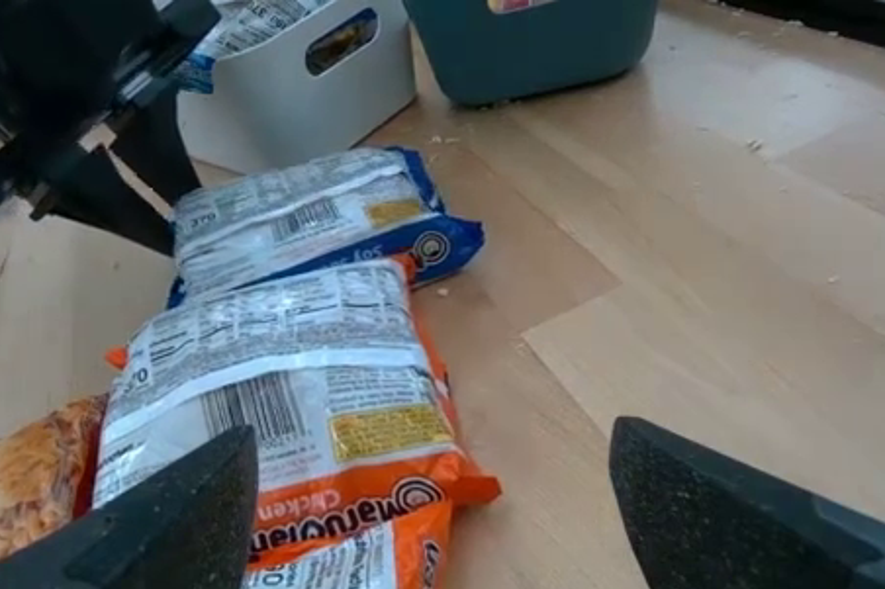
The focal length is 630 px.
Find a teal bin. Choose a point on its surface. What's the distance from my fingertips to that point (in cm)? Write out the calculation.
Where the fingertips would meet: at (432, 465), depth ≈ 10.9 cm
Teal bin: at (557, 45), depth ≈ 35.4 cm
Forward = object depth - fingertip depth = 35.4 - 10.9 = 24.5 cm
Right of the fingertips ≈ 9.4 cm
Down from the fingertips ≈ -19.5 cm
Distance = √(forward² + right² + down²) = √(24.5² + 9.4² + (-19.5)²) = 32.7 cm
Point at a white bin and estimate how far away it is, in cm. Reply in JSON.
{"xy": [282, 116], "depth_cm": 35.4}
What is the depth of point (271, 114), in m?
0.350
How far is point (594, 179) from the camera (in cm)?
31.1
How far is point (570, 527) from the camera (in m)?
0.195
